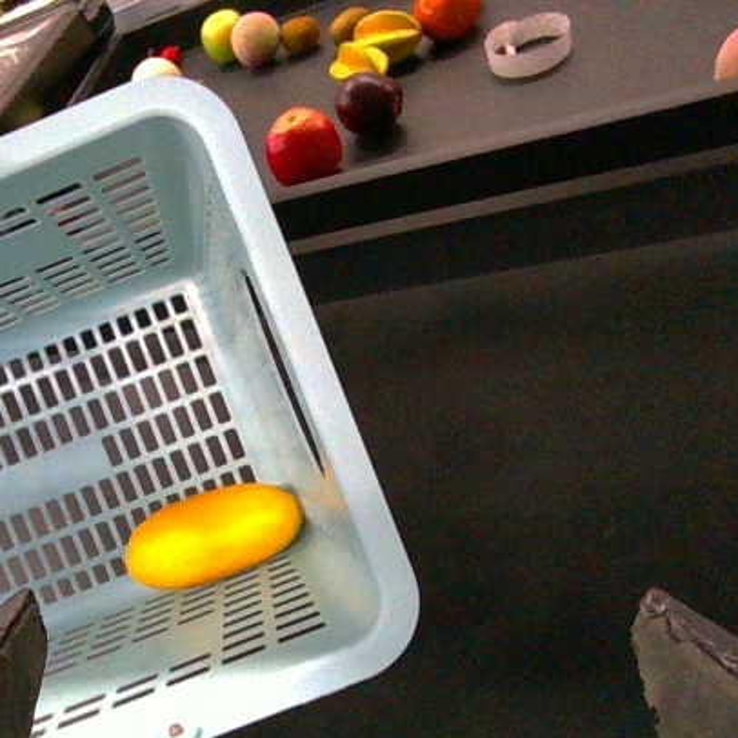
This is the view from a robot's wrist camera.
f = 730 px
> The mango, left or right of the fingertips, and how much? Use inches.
left: 1.6
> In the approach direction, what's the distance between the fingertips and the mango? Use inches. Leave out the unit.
11.5
